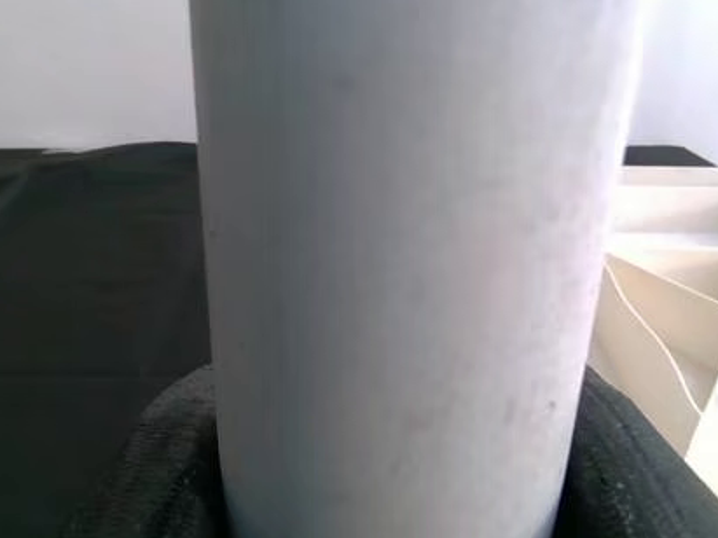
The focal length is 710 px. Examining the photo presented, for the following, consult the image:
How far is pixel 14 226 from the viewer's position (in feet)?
1.588

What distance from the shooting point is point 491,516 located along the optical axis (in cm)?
6.0

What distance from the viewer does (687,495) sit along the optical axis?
0.063 metres

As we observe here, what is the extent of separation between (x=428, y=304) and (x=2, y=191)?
22.70 inches

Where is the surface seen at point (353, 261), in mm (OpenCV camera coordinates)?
(0, -1, 53)

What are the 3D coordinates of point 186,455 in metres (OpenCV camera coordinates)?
(-0.017, 0.018, 0.067)

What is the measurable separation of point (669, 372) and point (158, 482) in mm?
255

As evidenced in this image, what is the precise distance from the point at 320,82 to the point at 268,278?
0.051 feet

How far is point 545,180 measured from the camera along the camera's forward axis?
5.4 cm

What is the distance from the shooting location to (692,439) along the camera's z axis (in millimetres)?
257

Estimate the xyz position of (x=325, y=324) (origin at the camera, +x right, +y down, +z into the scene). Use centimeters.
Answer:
(-0.3, 0.4, 5.4)

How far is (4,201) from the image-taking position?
1.728 ft

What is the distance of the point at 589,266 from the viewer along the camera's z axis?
5.9 cm

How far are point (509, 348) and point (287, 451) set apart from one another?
2.0 cm

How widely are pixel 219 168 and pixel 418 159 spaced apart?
0.054ft

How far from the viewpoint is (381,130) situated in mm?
51

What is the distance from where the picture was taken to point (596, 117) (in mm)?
55
